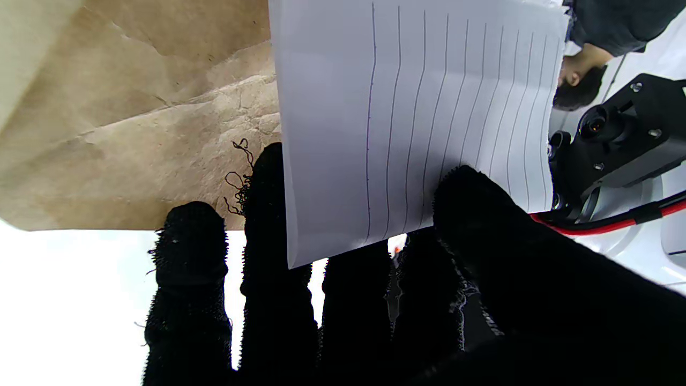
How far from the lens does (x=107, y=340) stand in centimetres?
43.7

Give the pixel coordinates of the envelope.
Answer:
[149, 124]

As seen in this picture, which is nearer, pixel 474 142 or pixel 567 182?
pixel 474 142

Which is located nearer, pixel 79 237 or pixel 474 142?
pixel 474 142

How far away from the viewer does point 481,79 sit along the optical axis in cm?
9.2

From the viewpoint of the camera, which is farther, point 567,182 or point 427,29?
point 567,182

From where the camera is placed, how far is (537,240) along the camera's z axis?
6.1cm

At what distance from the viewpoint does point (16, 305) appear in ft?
1.125

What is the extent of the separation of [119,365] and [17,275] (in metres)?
0.222

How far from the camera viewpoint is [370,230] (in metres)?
0.094

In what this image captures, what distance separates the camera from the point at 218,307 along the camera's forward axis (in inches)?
3.65

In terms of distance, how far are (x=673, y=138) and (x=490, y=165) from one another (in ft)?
0.295

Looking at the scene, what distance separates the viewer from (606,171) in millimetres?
144

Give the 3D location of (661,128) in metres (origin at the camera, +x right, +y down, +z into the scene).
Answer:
(0.140, -0.028, 0.124)

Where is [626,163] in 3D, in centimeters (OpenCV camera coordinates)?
(13.6, -1.4, 13.6)

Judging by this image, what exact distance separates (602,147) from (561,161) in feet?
0.105

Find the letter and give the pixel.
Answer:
(412, 118)

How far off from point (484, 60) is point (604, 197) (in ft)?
0.419

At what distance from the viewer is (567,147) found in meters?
0.177
